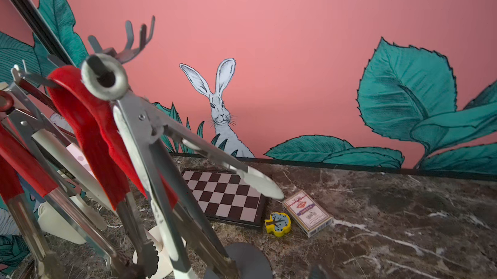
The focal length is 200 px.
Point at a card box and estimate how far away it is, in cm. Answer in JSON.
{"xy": [307, 212], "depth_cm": 44.3}
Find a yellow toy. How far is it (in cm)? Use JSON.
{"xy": [277, 223], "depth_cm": 44.9}
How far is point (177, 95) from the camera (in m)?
0.643
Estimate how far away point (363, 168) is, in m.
0.516
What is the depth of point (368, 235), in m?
0.394
